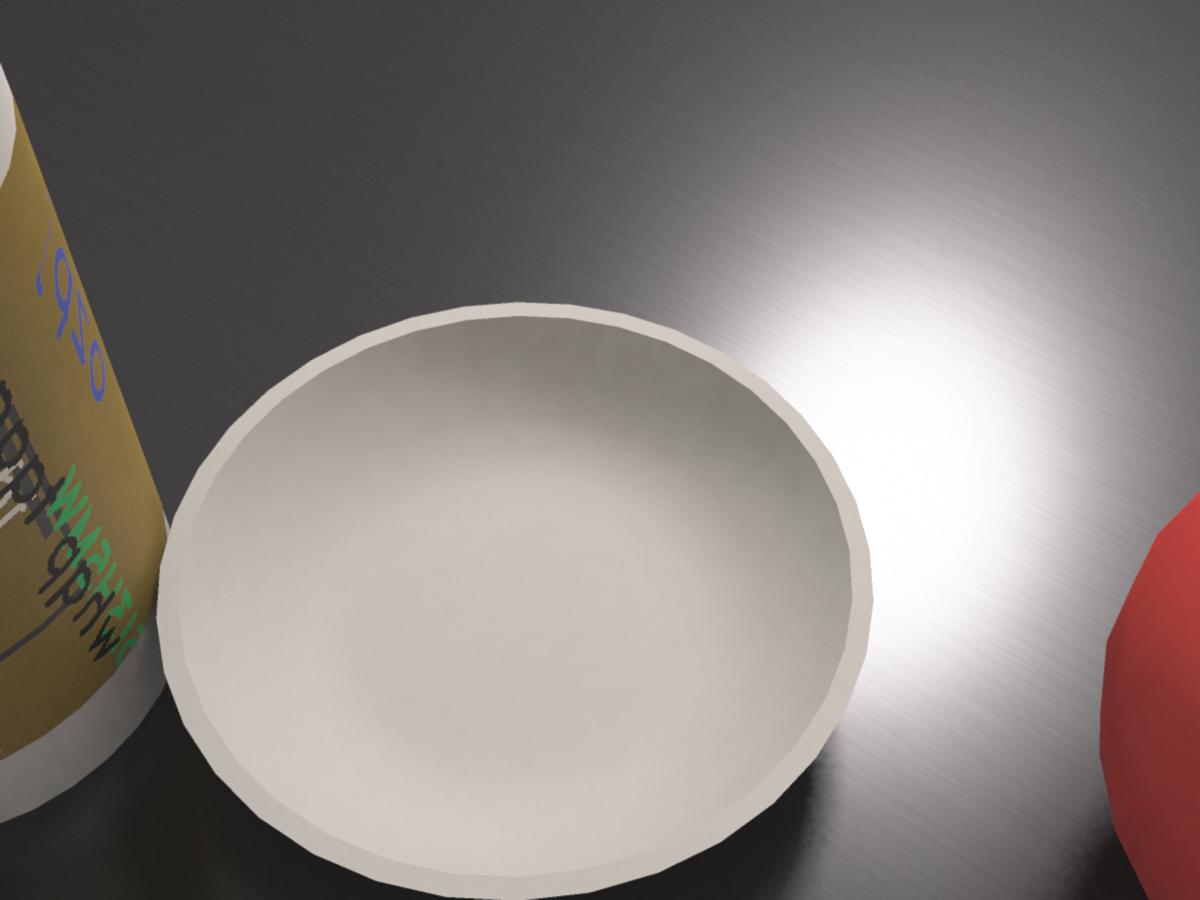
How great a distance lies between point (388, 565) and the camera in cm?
23.4

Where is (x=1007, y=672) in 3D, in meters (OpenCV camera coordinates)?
(0.061, 0.033, 0.228)

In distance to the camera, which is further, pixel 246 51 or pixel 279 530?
pixel 246 51

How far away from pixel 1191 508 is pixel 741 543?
7.1 centimetres

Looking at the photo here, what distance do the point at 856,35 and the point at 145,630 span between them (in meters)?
0.20

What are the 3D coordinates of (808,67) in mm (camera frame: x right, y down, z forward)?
(44, -80, 319)

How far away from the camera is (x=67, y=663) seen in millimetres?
199

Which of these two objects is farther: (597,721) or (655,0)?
(655,0)

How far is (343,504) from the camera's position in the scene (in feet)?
0.78

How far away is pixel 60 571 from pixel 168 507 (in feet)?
0.19

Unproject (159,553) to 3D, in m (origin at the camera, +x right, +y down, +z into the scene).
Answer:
(-0.063, 0.015, 0.218)

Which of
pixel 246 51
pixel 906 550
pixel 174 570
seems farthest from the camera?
pixel 246 51

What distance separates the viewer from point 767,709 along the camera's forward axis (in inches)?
8.32

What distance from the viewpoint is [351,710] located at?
0.716 ft

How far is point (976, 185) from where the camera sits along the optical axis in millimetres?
296

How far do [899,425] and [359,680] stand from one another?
0.10 metres

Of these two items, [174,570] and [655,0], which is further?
[655,0]

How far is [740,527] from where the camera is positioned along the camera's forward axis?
23.4 cm

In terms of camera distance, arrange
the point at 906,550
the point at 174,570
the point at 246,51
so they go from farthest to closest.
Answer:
the point at 246,51 → the point at 906,550 → the point at 174,570

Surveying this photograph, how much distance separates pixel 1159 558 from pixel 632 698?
0.08 m

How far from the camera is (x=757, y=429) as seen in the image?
23.5 cm

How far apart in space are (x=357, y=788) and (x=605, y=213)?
12.8cm

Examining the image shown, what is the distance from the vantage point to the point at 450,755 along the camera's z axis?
0.703ft
